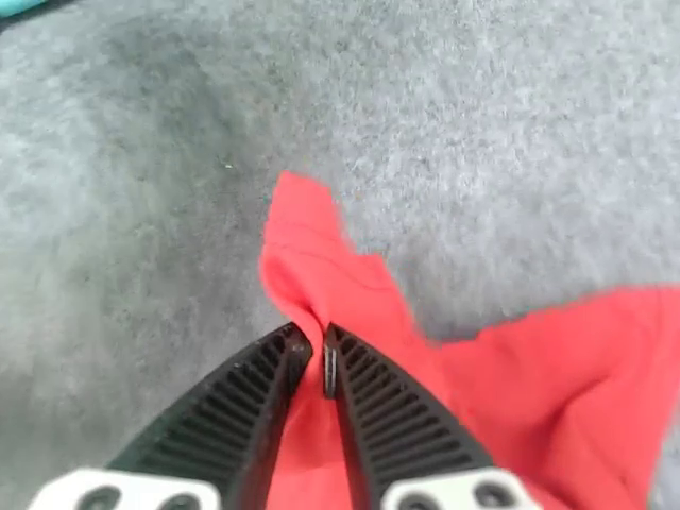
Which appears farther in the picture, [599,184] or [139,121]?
[599,184]

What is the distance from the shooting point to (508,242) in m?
0.265

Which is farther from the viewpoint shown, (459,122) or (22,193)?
(459,122)

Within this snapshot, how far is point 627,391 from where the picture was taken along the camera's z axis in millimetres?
255

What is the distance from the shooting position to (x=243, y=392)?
0.101 meters

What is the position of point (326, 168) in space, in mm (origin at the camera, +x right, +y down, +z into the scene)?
(-12, -45, 244)

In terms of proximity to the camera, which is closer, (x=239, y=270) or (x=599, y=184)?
(x=239, y=270)

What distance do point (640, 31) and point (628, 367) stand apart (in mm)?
188

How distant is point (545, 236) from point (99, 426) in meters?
0.251

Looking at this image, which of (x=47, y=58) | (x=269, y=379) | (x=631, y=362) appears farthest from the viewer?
(x=631, y=362)

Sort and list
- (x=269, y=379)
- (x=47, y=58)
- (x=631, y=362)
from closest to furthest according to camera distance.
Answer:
(x=269, y=379) < (x=47, y=58) < (x=631, y=362)

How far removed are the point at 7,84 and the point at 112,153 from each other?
0.175 ft

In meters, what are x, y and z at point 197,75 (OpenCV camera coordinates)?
(-0.074, -0.086, 0.230)

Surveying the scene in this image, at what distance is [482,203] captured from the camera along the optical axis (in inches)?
10.28

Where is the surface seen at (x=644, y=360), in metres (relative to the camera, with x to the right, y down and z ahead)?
(0.157, 0.056, 0.258)

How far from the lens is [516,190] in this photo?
0.264 metres

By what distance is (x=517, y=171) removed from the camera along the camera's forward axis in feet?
0.865

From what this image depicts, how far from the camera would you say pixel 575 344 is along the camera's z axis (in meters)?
0.255

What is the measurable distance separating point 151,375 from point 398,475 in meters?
0.188

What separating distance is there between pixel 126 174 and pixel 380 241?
0.420 feet

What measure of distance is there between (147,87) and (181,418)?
18.6 cm

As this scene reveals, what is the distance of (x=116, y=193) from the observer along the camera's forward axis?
227 mm

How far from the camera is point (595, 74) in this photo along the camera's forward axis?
26.8 centimetres
